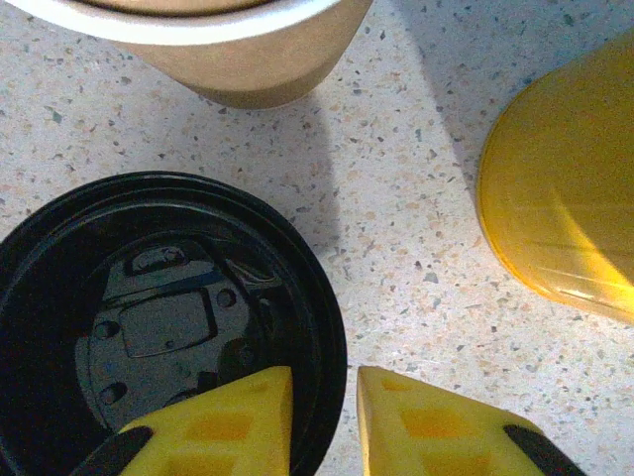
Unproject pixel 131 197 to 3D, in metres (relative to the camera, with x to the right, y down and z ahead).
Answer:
(-0.046, -0.011, 0.095)

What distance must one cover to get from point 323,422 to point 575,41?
0.518 feet

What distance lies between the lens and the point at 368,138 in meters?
0.14

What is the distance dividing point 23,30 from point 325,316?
147 mm

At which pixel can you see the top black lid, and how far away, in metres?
[158, 327], 0.101 metres

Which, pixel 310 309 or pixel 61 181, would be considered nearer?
pixel 310 309

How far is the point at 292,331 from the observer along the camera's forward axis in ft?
0.32

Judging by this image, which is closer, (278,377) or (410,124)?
(278,377)

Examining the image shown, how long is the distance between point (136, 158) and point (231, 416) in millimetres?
106

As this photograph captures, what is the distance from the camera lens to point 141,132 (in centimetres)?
14.0

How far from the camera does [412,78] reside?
0.14 m

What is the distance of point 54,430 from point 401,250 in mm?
117

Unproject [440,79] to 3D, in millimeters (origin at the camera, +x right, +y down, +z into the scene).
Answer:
(45, -59, 141)

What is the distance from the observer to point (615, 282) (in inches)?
3.47

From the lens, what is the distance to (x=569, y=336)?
15.0 centimetres

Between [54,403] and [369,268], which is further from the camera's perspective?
[369,268]

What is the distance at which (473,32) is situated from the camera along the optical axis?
0.14 meters

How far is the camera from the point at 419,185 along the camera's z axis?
14.4 centimetres
